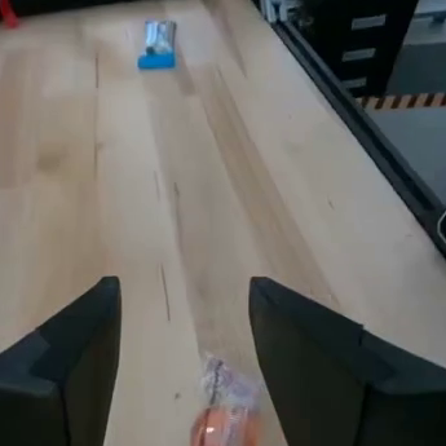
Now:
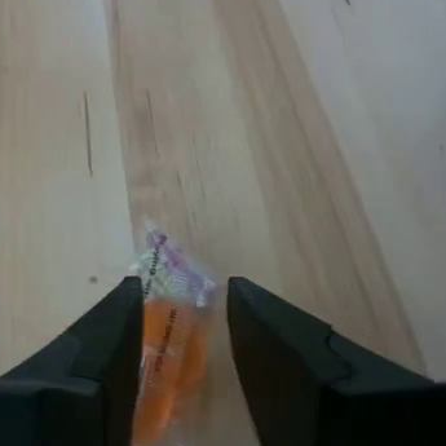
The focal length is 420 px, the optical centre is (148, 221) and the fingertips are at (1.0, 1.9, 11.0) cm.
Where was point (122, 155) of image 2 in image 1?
[189, 308]
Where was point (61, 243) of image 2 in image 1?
[153, 369]
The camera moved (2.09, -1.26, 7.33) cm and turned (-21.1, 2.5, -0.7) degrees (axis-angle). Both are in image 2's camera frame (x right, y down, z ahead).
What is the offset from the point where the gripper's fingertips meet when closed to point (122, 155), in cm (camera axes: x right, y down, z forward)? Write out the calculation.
In image 1: (189, 308)
Lens distortion: small
Corrected for the turn = (189, 308) rotated by (21.1, -2.5, 0.7) degrees = (170, 152)
Parallax in x = 170 − 122 = 48 px
Pixels from centre = 170 − 148 = 22 px
Depth = (focal length × move right − pixels from centre × move ahead) / parallax = (420 × 2.09 − 22 × 7.33) / 48 = (877.8 − 161.26) / 48 = 716.54 / 48 = 14.9 cm
Right of the camera = (x − centre x) × depth / focal length = (122 − 148) × 14.9 / 420 = -0.9 cm
Down from the camera = (y − centre y) × depth / focal length = (155 − 221) × 14.9 / 420 = -2.3 cm
Offset = (right, down, depth) − fingertips = (-0.9, -2.3, 14.9) − (1.0, 1.9, 11.0) = (-1.9, -4.2, 3.9) cm
Would the fingertips close on that exact spot? no
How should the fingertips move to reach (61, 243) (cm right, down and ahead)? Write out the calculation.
In image 1: (153, 369)
Lens distortion: small
Corrected for the turn = (153, 369) rotated by (21.1, -2.5, 0.7) degrees = (134, 209)
Parallax in x = 134 − 61 = 73 px
Pixels from centre = 134 − 148 = -14 px
Depth = (focal length × move right − pixels from centre × move ahead) / parallax = (420 × 2.09 − (-14) × 7.33) / 73 = (877.8 − (-102.62)) / 73 = 980.42 / 73 = 13.4 cm
Right of the camera = (x − centre x) × depth / focal length = (61 − 148) × 13.4 / 420 = -2.8 cm
Down from the camera = (y − centre y) × depth / focal length = (243 − 221) × 13.4 / 420 = 0.7 cm
Offset = (right, down, depth) − fingertips = (-2.8, 0.7, 13.4) − (1.0, 1.9, 11.0) = (-3.8, -1.2, 2.4) cm
Would the fingertips close on that exact spot? no
